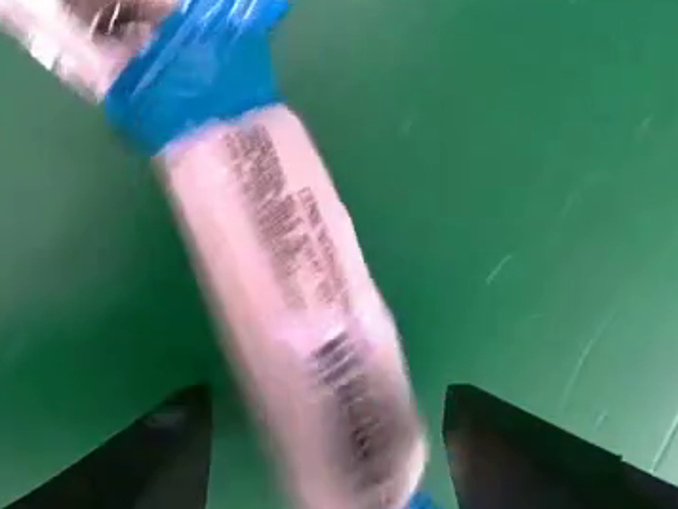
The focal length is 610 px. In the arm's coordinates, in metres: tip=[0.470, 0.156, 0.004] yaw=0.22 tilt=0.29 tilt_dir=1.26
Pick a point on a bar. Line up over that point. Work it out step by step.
Bar: pixel (288, 307)
Going straight down, the gripper lands at: (345, 418)
Gap right in the image ≈ -0.013 m
Gap up in the image ≈ 0.021 m
Image right, in the arm's axes = (cos(yaw), sin(yaw)) = (cos(0.22), sin(0.22)) = (0.976, 0.218)
Image up, in the arm's axes = (-sin(yaw), cos(yaw)) = (-0.218, 0.976)
Move = gap right × image right + gap up × image up = -0.013 × (0.976, 0.218) + 0.021 × (-0.218, 0.976) = (-0.017, 0.018) m
Target = tip + move = (0.470, 0.156) + (-0.017, 0.018) = (0.453, 0.174) m
Length of the move = √((-0.017)² + 0.018²) = 0.025 m
Lined up before moving (within 0.02 m)? 0.025 ≥ 0.02, so no
